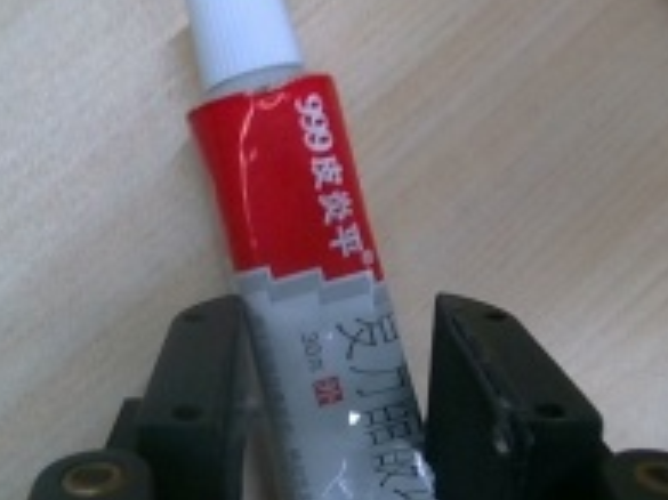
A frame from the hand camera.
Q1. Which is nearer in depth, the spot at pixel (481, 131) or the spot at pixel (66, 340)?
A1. the spot at pixel (66, 340)

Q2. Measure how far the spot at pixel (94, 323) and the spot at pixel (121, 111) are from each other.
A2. approximately 3.2 cm

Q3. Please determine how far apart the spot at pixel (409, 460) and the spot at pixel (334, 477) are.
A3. approximately 1.0 cm

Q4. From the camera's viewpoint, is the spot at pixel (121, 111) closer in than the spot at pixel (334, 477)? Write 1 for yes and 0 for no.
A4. 0

